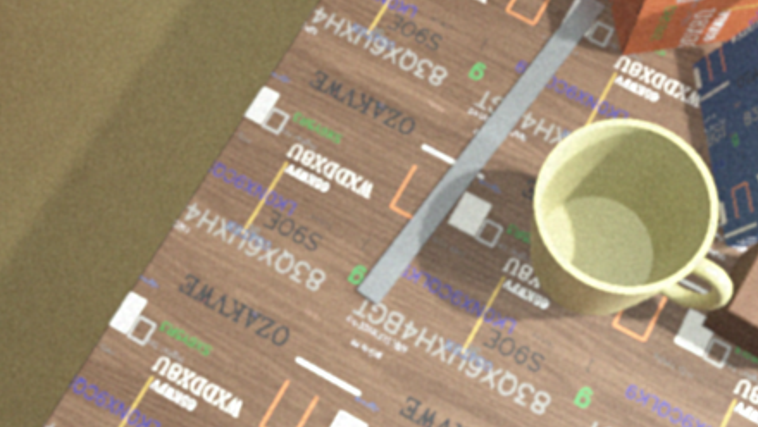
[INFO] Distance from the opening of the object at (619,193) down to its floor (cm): 10
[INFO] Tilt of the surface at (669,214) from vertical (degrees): 5
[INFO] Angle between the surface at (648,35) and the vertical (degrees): 0
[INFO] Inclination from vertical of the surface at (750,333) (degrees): 1
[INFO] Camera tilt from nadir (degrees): 18
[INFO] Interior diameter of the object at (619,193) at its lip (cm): 9
